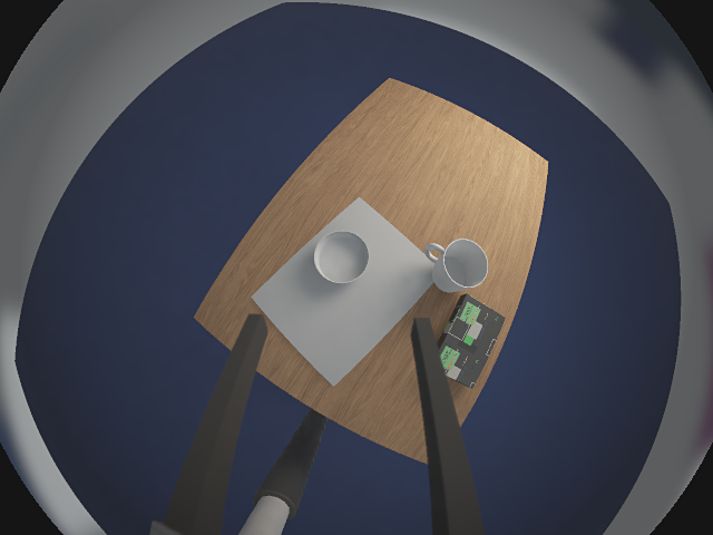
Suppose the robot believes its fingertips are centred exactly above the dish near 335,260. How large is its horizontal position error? 12.7 cm
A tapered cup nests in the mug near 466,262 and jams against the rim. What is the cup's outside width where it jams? 7.8 cm
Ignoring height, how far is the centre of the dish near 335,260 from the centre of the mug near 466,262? 20.1 cm
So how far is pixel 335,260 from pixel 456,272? 22.5 cm
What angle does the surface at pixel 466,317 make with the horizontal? 0 degrees
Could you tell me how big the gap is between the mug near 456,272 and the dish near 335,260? 9.6 cm
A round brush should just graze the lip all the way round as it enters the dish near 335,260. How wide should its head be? 9.2 cm
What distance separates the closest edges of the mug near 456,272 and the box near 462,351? 0.9 cm
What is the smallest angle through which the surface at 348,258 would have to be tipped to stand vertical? 90 degrees
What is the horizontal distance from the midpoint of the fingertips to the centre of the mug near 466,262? 21.0 cm
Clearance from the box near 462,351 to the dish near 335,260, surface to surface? 17.6 cm
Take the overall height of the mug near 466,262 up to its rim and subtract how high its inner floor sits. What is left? 7.4 cm
